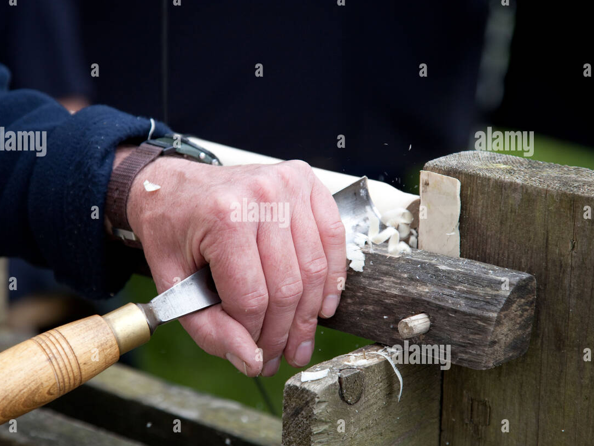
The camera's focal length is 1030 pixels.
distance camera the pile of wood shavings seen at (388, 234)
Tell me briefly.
Close to 53.8 centimetres.

